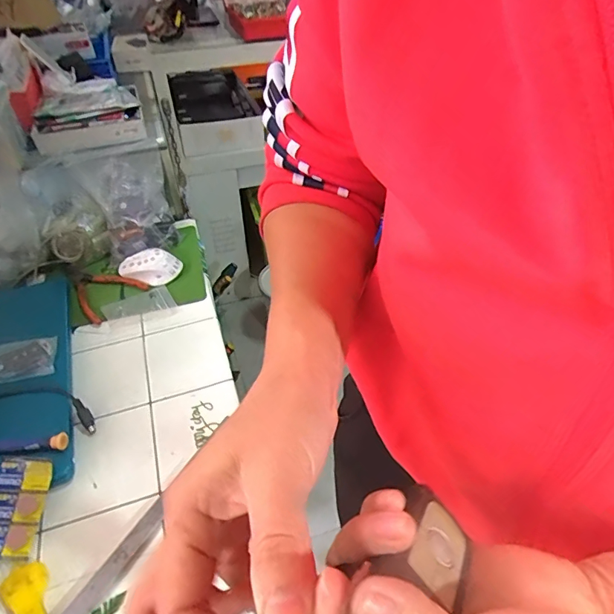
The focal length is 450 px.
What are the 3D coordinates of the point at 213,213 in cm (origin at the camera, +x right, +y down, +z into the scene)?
(-29.1, -29.1, 139.8)

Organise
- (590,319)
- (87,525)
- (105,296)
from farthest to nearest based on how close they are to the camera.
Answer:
(105,296)
(87,525)
(590,319)

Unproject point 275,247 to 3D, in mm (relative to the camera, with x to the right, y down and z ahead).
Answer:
(-20, -37, 284)

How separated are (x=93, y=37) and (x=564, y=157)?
107.1 cm

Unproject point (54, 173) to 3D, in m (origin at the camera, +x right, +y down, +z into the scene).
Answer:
(-0.384, -0.203, 0.682)

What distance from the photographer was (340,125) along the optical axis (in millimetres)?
261

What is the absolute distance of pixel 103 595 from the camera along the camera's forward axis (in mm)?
403

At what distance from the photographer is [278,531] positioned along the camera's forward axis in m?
0.14

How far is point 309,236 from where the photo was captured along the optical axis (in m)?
0.28

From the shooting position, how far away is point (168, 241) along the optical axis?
2.473 feet

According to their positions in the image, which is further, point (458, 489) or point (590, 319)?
point (458, 489)

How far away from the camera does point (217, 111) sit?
136.7cm

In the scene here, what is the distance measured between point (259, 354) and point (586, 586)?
140.5 centimetres

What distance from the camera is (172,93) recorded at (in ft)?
3.90

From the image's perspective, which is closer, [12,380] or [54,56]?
[12,380]

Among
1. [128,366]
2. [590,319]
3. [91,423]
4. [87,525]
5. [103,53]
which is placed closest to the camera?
[590,319]

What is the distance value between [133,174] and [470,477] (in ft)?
2.18

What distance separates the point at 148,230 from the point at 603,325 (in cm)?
68.1

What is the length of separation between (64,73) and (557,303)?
36.27 inches

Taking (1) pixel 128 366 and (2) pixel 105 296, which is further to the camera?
(2) pixel 105 296

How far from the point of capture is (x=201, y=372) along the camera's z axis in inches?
22.91

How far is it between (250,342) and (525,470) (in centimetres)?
137.5

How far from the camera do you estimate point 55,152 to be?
68.2 centimetres
